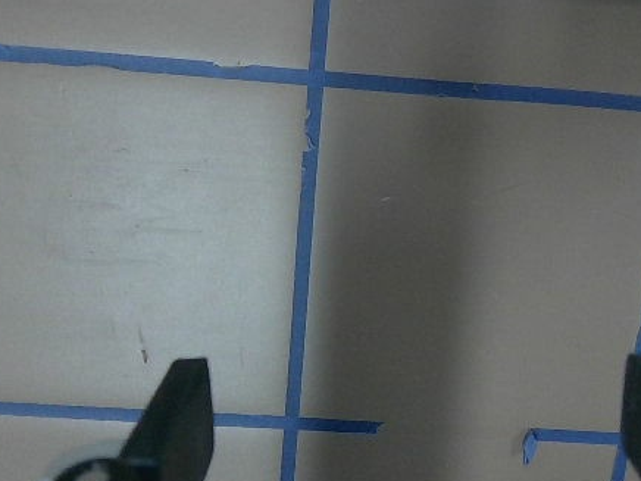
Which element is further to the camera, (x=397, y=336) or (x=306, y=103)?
(x=397, y=336)

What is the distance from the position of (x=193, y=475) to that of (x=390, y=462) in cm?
39.5

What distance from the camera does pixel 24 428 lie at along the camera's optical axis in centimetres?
50.2

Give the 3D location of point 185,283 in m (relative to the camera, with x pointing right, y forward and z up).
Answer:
(-0.089, 0.467, -0.028)

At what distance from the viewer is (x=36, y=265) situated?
466mm

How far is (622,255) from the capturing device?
0.454 m

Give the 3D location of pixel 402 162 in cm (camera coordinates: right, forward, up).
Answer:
(5.3, 44.0, 5.0)

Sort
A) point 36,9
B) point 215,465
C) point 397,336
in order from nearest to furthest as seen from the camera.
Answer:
point 36,9
point 397,336
point 215,465

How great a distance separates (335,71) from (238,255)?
5.35 inches

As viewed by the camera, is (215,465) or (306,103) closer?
(306,103)

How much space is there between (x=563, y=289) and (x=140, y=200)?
0.288 meters

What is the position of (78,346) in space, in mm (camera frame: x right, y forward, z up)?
(-163, 482, -71)

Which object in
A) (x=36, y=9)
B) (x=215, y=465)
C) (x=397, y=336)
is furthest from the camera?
(x=215, y=465)

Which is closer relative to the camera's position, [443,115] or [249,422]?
[443,115]

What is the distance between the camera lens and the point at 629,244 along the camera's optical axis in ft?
1.483

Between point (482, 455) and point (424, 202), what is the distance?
0.640ft

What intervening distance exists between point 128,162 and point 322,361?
0.185 metres

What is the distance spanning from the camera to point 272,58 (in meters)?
0.423

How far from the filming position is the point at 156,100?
432 millimetres

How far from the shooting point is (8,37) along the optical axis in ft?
1.392

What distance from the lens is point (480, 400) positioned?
19.22 inches

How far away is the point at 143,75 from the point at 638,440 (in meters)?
0.369

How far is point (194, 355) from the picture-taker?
492mm
